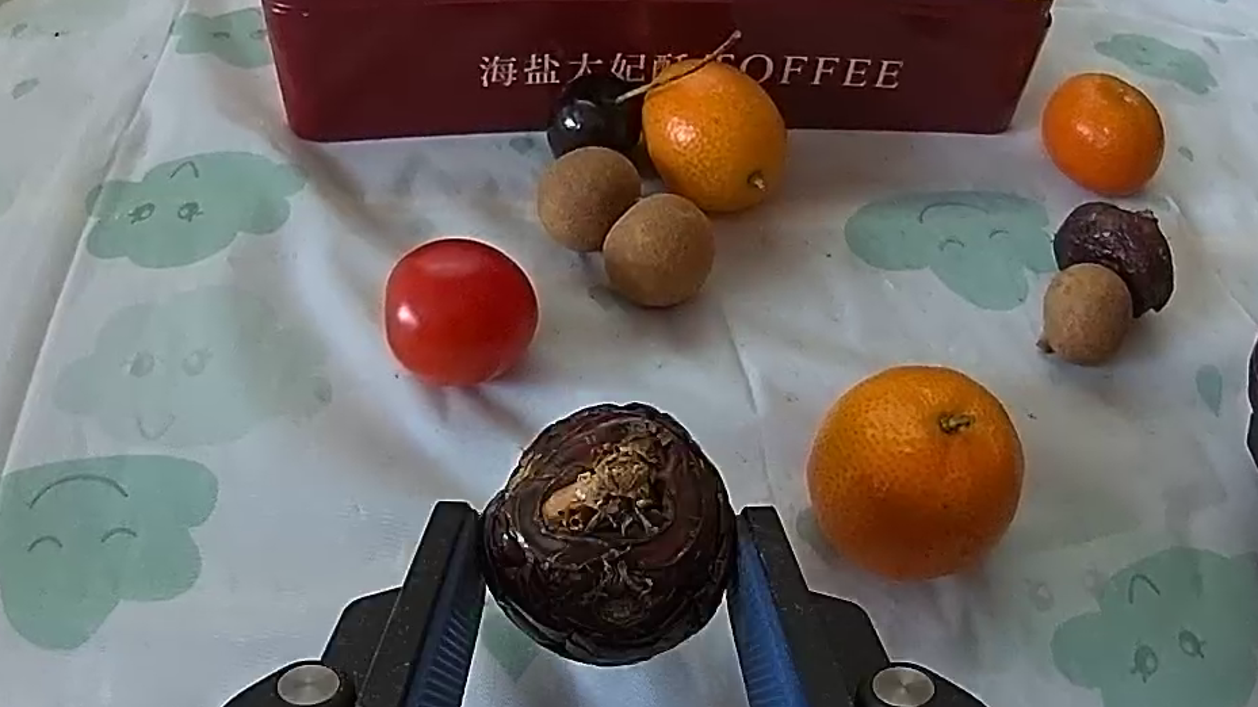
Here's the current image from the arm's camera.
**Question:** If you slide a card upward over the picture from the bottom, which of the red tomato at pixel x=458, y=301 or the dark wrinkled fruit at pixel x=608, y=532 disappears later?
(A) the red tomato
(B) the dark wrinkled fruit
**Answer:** (A)

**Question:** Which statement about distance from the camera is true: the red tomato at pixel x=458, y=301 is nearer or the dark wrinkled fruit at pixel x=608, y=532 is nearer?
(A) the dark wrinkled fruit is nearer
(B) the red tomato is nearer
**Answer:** (A)

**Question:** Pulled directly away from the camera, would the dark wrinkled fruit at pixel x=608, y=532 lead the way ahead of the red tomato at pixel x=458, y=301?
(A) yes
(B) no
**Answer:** (B)

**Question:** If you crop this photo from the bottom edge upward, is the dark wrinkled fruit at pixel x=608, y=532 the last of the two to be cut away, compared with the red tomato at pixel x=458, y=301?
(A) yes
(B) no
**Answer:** (B)

